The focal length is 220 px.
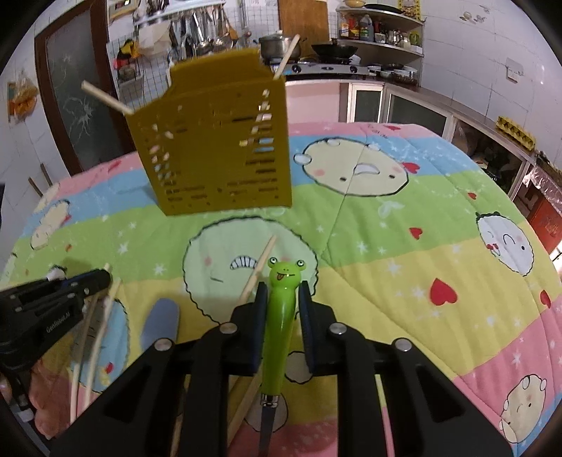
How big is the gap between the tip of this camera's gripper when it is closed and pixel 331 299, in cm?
4.4

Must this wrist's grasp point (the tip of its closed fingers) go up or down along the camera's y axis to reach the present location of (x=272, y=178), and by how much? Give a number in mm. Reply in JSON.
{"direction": "up", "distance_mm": 88}

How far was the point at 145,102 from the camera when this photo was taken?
1.066 m

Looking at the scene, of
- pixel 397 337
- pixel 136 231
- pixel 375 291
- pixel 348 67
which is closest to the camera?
pixel 397 337

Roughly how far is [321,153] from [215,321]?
250mm

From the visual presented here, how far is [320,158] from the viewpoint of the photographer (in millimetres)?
281

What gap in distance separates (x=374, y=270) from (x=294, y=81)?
1098 mm

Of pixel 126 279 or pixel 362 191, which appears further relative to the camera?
pixel 362 191

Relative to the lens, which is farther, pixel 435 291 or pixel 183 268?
pixel 183 268

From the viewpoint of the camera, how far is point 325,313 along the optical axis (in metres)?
0.089

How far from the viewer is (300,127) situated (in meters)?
0.352

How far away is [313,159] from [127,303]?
0.276 m

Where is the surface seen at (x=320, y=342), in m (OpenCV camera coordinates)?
(0.014, 0.041, 0.072)

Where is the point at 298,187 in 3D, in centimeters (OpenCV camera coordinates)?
(1.9, -5.0, 24.6)

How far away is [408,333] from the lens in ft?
0.401

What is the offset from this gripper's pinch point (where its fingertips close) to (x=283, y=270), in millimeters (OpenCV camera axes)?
(0, -14, -4)

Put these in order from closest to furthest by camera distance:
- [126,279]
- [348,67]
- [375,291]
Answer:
[375,291] → [126,279] → [348,67]

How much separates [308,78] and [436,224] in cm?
112.2

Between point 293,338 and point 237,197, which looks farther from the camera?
point 237,197

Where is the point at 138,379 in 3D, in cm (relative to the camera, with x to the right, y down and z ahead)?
(-4.6, 4.8, 4.6)

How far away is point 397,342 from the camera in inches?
2.51

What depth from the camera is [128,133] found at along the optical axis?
1.153 metres

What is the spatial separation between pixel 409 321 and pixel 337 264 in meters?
0.075

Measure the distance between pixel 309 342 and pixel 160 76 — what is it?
5.366 ft

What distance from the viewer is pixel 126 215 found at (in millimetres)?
235

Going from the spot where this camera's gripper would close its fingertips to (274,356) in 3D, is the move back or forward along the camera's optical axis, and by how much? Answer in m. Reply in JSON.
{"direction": "back", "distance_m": 0.030}

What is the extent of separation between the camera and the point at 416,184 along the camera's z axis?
0.746 feet
